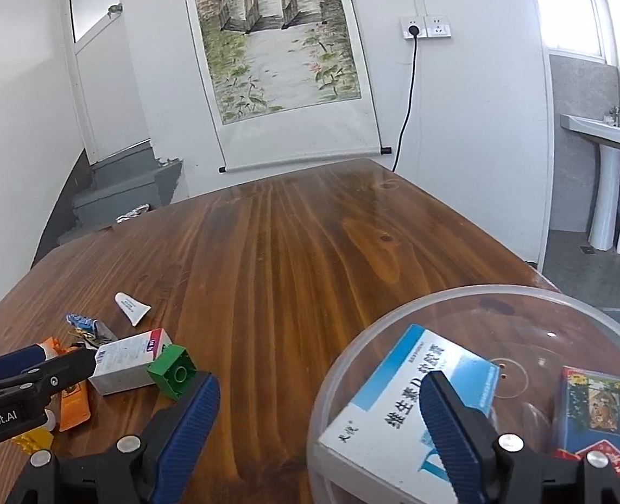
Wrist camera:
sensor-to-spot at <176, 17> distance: 1.2 m
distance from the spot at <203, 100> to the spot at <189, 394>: 1.6 m
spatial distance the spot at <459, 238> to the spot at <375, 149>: 0.9 m
